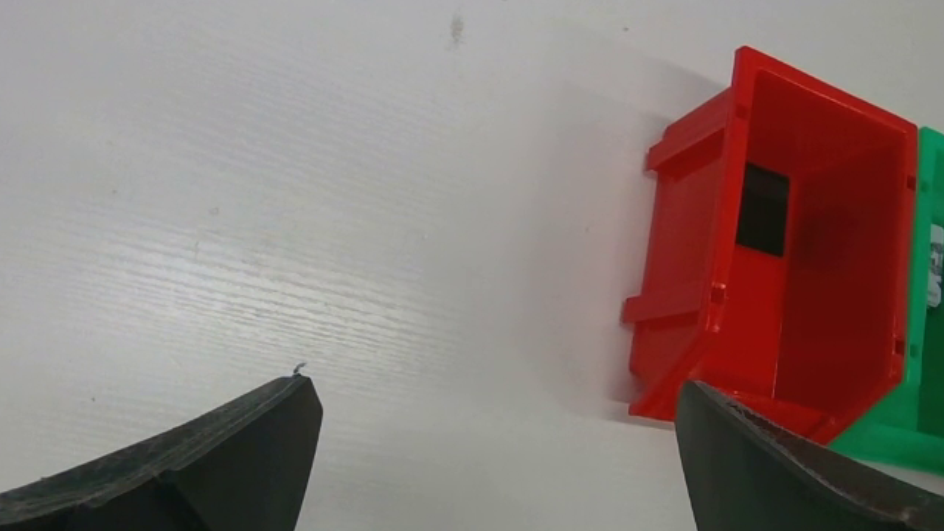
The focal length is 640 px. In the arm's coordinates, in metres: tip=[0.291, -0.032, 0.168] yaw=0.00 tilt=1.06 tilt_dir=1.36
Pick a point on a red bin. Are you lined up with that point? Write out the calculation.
Red bin: pixel (764, 316)
Going straight down, the gripper lands at: (387, 396)
Error right in the picture ≈ 0.225 m
Error up in the picture ≈ 0.051 m
Picture right, in the arm's axes = (cos(yaw), sin(yaw)) = (cos(0.00), sin(0.00)) = (1.000, 0.000)
Picture up, in the arm's axes = (-sin(yaw), cos(yaw)) = (0.000, 1.000)
Move = error right × picture right + error up × picture up = 0.225 × (1.000, 0.000) + 0.051 × (0.000, 1.000) = (0.225, 0.051) m
New position = tip + move = (0.291, -0.032) + (0.225, 0.051) = (0.516, 0.019) m
Distance to move = √(0.225² + 0.051²) = 0.231 m
Lined up (within 0.02 m)? 0.231 ≥ 0.02, so no
